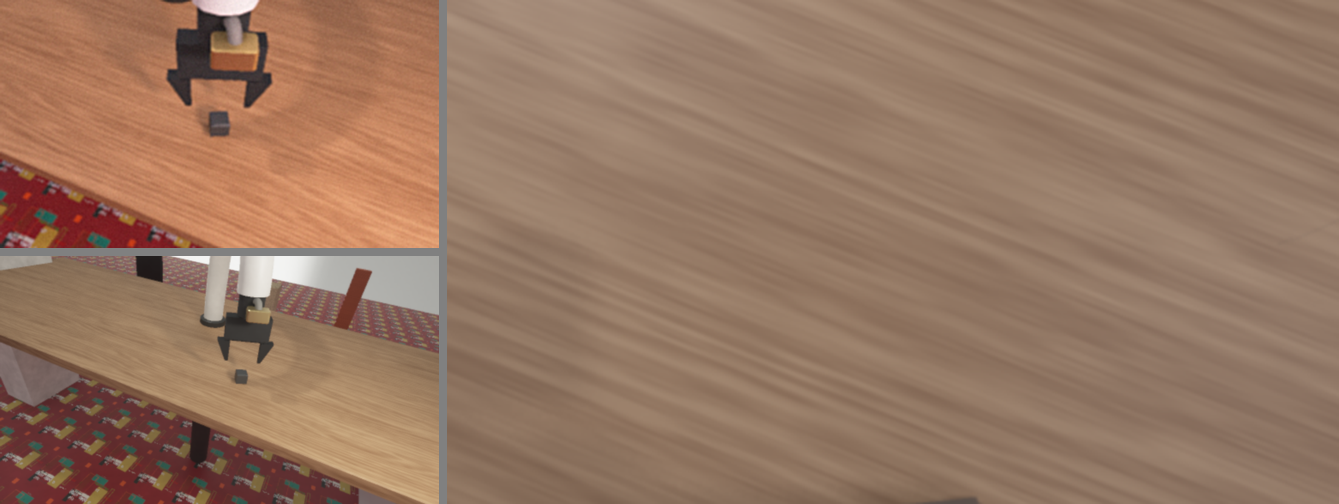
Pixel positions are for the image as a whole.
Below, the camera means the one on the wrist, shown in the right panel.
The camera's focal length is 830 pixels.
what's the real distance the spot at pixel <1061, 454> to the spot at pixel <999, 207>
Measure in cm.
Around 5.4 centimetres, point to point.
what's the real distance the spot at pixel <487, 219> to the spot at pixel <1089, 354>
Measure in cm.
Around 13.3 centimetres, point to point.
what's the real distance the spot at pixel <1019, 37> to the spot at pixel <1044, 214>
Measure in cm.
Around 3.9 centimetres, point to point.
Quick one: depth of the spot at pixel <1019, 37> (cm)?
18.2 centimetres.
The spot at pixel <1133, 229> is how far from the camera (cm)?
Close to 17.7 centimetres.
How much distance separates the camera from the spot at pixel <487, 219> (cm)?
Somewhere near 18.1 centimetres.
